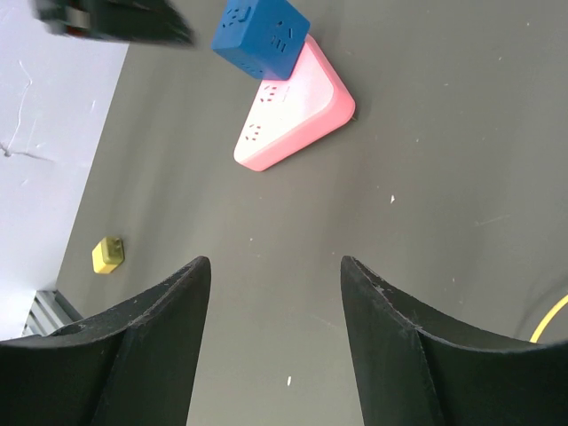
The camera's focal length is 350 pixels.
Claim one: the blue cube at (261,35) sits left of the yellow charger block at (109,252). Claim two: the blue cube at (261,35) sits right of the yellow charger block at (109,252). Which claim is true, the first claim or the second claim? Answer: the second claim
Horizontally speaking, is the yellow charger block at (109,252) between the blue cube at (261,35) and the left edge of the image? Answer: yes
